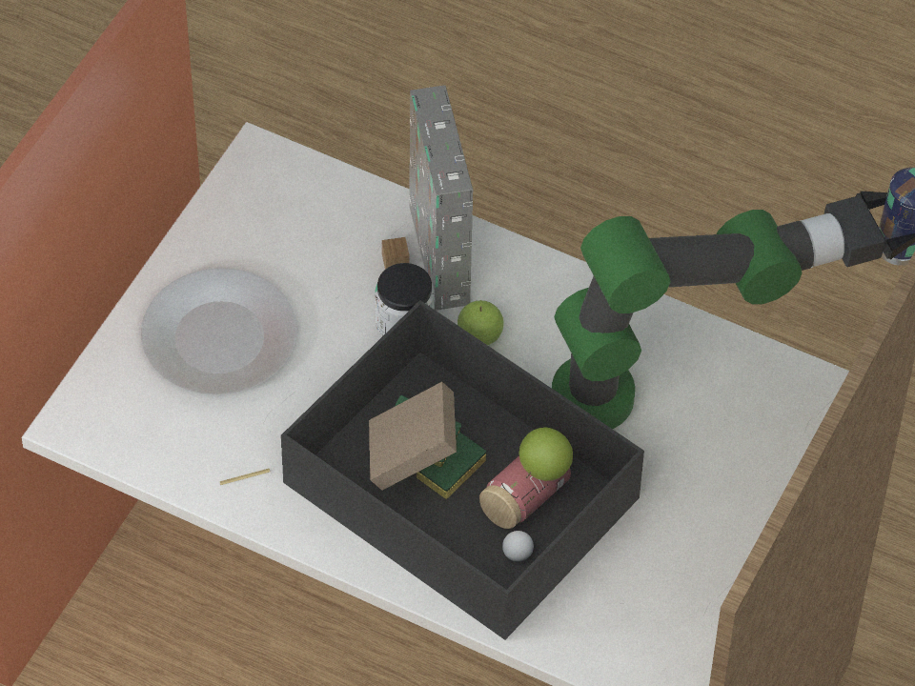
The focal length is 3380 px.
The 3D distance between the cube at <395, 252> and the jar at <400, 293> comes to 14 cm.
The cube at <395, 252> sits 495 cm from the camera.
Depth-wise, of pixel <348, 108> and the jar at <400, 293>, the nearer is the jar at <400, 293>.
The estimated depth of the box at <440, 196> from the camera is 471 cm.
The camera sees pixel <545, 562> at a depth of 457 cm.
